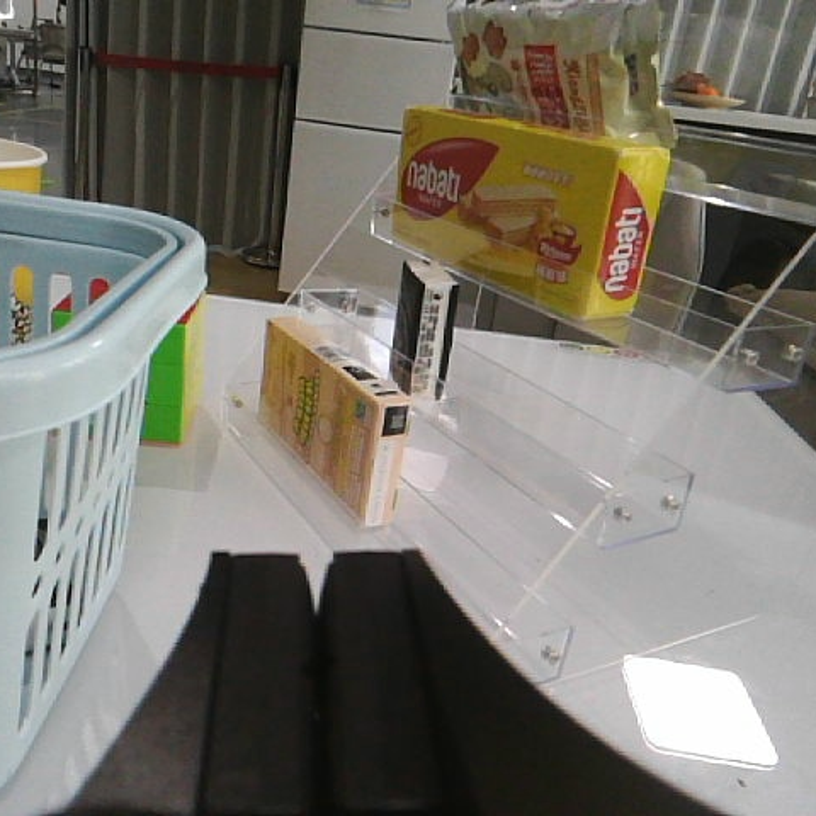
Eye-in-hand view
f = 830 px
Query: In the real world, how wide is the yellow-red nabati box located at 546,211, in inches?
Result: 3.6 inches or so.
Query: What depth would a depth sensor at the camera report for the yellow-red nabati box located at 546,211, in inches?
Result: Looks like 18.4 inches.
